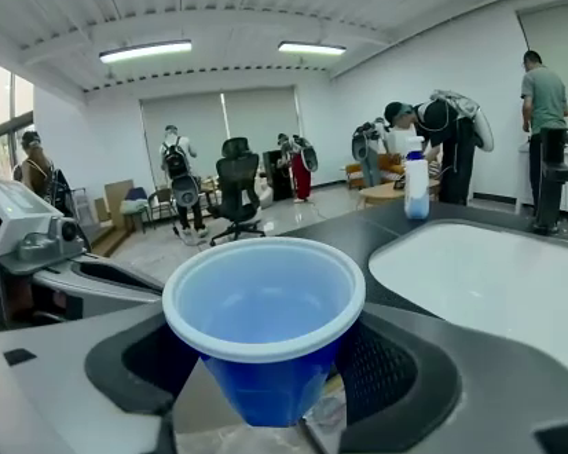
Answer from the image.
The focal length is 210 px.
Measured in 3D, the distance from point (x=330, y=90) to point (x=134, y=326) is 5.82 m.
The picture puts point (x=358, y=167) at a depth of 4.19 m.
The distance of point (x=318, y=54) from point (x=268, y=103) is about 1.55 m.
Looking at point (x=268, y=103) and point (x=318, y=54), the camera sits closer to point (x=318, y=54).
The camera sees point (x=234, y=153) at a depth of 1.95 m.
